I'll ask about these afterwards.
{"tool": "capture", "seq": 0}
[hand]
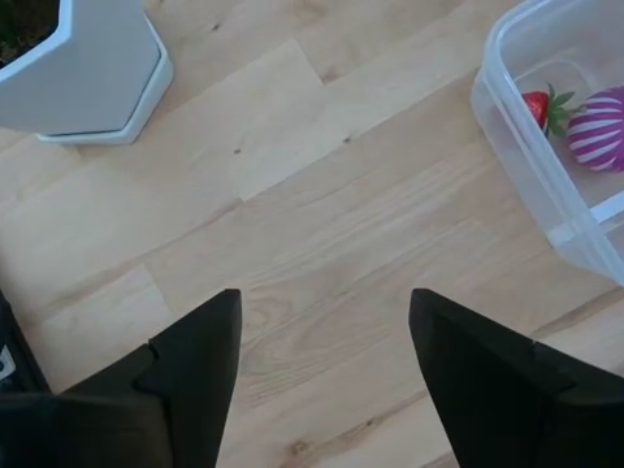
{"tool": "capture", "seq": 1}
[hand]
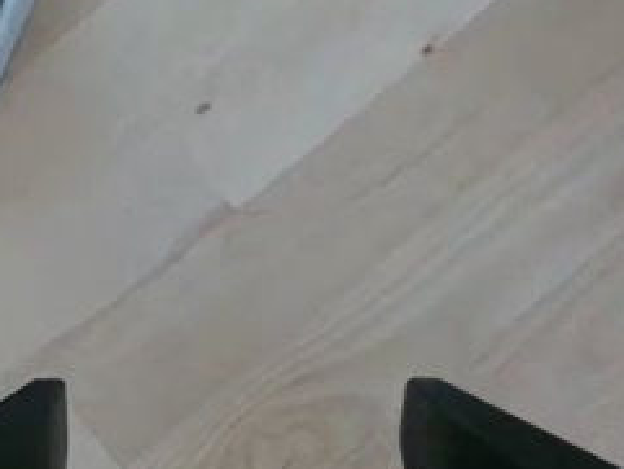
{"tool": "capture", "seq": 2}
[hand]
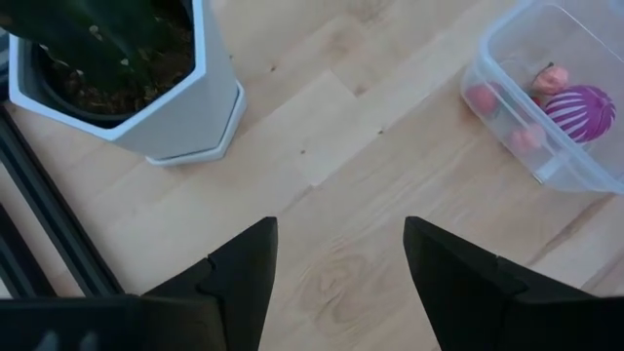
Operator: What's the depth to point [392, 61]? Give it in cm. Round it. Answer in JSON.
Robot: {"estimate_cm": 35}
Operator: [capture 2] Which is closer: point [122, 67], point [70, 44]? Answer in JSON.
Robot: {"estimate": "point [70, 44]"}
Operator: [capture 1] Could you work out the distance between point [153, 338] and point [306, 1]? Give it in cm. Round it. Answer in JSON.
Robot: {"estimate_cm": 14}
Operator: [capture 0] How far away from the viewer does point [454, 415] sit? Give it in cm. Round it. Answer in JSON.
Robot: {"estimate_cm": 9}
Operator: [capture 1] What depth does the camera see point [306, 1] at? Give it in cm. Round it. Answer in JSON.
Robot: {"estimate_cm": 32}
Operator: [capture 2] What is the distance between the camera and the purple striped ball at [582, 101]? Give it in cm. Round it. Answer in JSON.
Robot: {"estimate_cm": 29}
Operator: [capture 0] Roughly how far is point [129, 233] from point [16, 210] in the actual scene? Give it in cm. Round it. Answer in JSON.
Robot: {"estimate_cm": 10}
